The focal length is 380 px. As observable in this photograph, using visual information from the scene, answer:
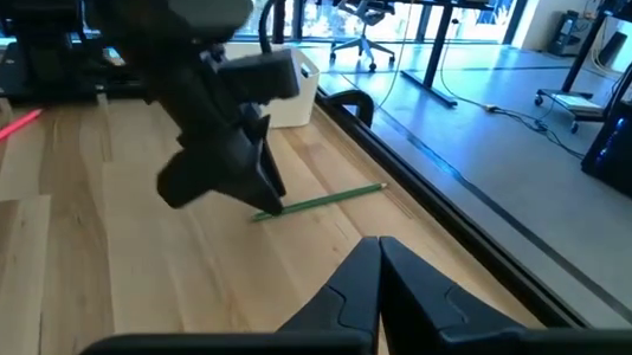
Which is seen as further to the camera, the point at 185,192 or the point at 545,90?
the point at 545,90

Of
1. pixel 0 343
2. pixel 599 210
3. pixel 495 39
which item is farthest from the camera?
pixel 495 39

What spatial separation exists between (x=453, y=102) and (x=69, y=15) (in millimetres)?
2989

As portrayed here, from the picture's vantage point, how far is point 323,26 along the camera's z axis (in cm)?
366.9

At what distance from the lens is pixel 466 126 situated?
2799 mm

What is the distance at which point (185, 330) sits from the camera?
11.16 inches

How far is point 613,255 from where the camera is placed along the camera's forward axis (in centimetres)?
174.7

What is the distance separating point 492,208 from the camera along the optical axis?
6.447 ft

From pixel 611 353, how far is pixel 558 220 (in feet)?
7.546

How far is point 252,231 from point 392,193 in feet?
0.577

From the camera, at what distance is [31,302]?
0.954ft

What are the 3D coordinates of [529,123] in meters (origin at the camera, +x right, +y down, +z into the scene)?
(1.734, -0.438, 2.973)

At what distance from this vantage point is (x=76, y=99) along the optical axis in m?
0.547

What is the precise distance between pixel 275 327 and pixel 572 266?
72.74 inches

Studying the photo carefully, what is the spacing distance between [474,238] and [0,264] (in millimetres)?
415

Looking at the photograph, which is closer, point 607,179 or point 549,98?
point 607,179

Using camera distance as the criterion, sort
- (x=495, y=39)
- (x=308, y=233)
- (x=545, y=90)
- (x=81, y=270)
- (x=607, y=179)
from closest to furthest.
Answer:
(x=81, y=270)
(x=308, y=233)
(x=607, y=179)
(x=545, y=90)
(x=495, y=39)

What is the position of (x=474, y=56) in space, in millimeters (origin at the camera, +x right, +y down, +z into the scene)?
(1887, -1447, 4441)

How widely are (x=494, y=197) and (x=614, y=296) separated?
730mm

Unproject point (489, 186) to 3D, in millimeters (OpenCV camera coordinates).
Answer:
(1005, 51, 2137)

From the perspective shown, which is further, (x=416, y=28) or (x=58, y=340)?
(x=416, y=28)

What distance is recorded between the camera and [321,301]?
6.7cm

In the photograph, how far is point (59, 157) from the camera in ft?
1.449
